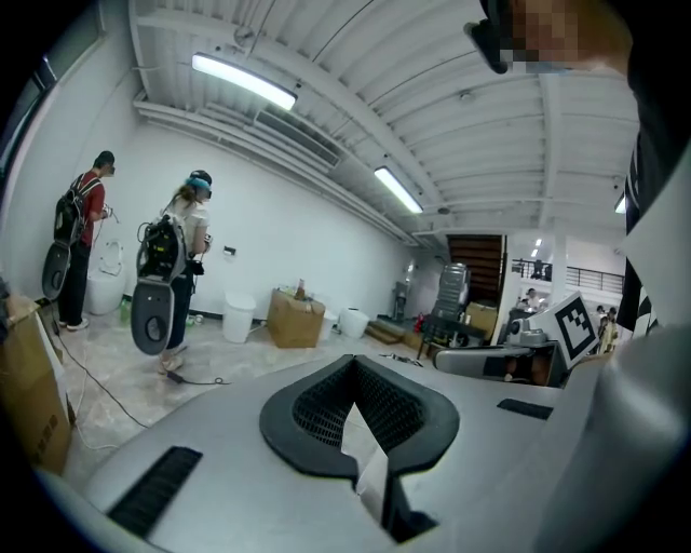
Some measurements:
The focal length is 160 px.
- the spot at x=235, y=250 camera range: 7.0 ft
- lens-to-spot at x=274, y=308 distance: 7.6 ft
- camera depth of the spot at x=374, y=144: 6.0 ft
